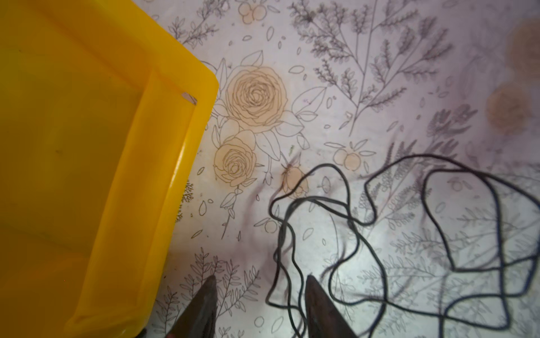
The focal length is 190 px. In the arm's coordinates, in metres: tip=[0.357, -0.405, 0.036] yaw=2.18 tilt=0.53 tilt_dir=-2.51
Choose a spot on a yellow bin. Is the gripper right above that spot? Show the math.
Yellow bin: at (102, 128)
Spot straight below the gripper: (260, 267)
Error right in the picture ≈ -0.097 m
Error up in the picture ≈ 0.081 m
Picture right, in the arm's axes = (cos(yaw), sin(yaw)) = (cos(2.18), sin(2.18)) = (-0.572, 0.820)
Picture up, in the arm's axes = (-sin(yaw), cos(yaw)) = (-0.820, -0.572)
Move = error right × picture right + error up × picture up = -0.097 × (-0.572, 0.820) + 0.081 × (-0.820, -0.572) = (-0.011, -0.126) m
Target = tip + move = (0.357, -0.405) + (-0.011, -0.126) = (0.346, -0.531) m
Length of the move = √((-0.011)² + (-0.126)²) = 0.126 m
Lined up (within 0.02 m)? 0.126 ≥ 0.02, so no
